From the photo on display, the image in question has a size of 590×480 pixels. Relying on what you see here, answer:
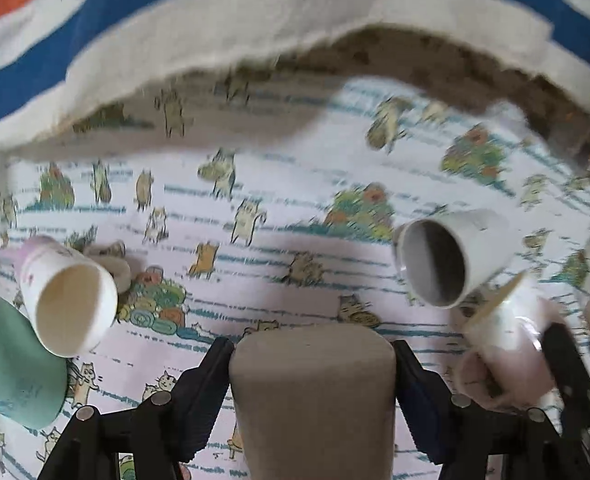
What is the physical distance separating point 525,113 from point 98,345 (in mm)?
563

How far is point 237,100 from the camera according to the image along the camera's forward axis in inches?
8.74

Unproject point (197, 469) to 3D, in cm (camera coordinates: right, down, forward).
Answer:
(-6.8, 14.8, 13.1)

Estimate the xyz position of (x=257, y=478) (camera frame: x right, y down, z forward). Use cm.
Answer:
(-1.6, 9.1, 8.0)

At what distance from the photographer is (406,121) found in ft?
0.72

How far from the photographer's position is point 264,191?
283 mm

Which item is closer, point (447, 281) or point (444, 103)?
point (444, 103)

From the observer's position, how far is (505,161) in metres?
0.23

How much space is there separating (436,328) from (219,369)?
0.682ft

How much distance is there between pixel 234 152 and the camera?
25.9 cm

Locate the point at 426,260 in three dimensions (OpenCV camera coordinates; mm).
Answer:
(135, 18, 266)

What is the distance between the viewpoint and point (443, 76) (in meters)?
0.26

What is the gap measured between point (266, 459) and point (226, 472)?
0.310 feet

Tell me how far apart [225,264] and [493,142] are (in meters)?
0.29

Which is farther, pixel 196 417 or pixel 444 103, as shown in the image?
pixel 444 103

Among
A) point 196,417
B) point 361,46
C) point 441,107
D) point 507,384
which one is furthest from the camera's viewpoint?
point 361,46

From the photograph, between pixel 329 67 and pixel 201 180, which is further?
pixel 201 180

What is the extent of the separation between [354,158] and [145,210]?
0.23 metres

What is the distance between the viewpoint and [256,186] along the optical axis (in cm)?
28.0

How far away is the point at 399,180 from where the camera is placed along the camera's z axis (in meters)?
0.26

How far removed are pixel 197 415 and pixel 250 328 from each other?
143 millimetres

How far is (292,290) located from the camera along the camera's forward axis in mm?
240

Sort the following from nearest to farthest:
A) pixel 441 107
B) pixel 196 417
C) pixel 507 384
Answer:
pixel 196 417 < pixel 507 384 < pixel 441 107
